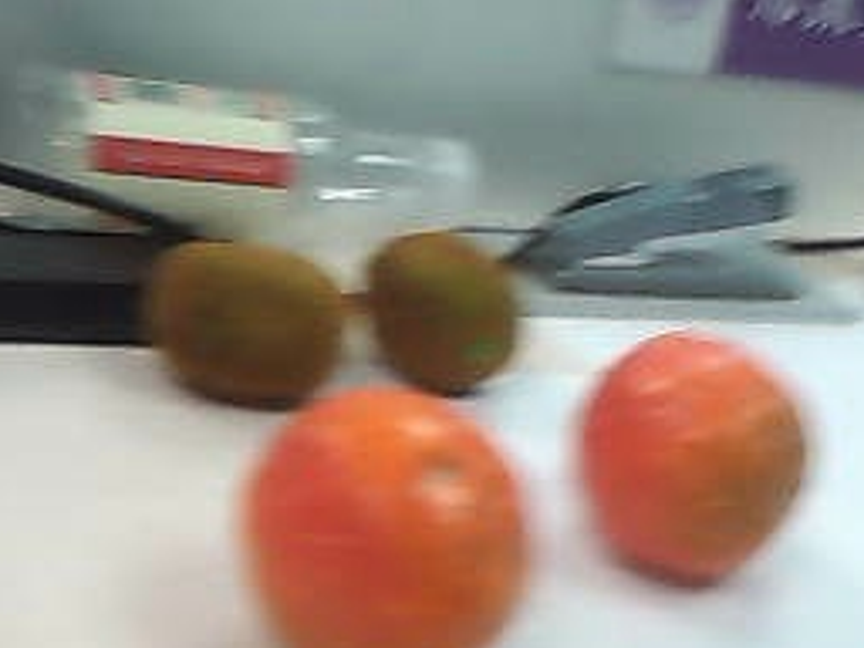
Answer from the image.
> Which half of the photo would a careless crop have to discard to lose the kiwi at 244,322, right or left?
left
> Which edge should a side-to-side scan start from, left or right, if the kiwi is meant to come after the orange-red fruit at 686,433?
right
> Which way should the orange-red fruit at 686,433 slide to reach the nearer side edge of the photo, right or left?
right
